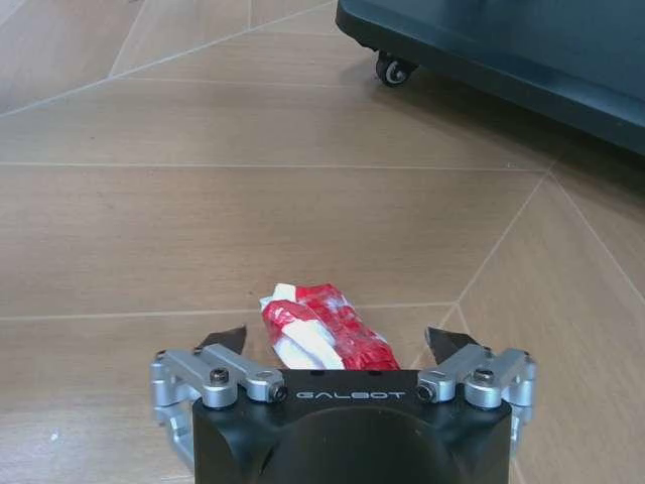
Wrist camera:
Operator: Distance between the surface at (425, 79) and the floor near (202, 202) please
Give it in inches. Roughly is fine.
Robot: Approx. 12in.
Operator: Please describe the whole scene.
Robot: A black and silver gripper reaches in from the bottom of the view over a light brown floor with pale seams. A red and white item lies just beyond it, between its two fingers. At the top right is the base of a dark object on a caster wheel.
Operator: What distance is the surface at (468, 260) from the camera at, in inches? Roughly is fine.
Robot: Approx. 11in.
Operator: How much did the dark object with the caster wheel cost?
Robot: The photo doesn't show what it cost, so I can't tell.
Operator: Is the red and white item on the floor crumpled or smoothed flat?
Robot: Crumpled
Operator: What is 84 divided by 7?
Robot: 12
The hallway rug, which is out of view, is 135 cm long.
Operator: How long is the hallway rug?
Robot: The hallway rug is 135 cm long.
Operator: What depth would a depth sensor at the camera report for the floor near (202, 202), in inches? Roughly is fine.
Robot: Approx. 12in.
